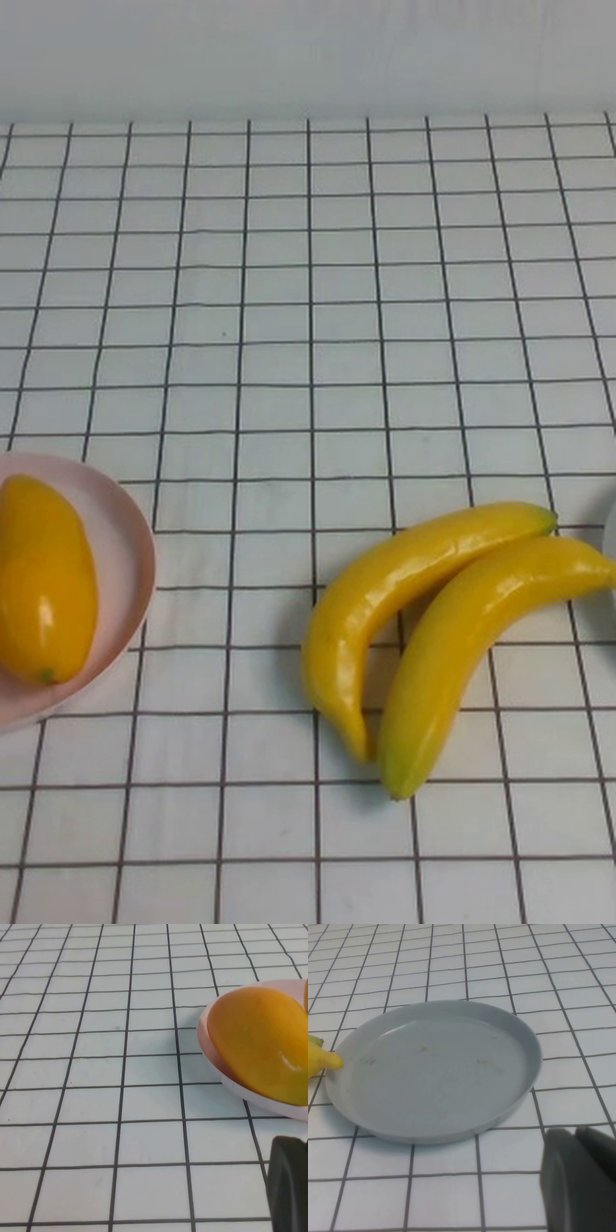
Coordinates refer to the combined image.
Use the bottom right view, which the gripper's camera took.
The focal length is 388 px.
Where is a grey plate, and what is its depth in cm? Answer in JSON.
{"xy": [433, 1068], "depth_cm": 35.9}
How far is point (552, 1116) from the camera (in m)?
0.301
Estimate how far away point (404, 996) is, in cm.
48.1
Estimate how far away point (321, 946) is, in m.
0.648
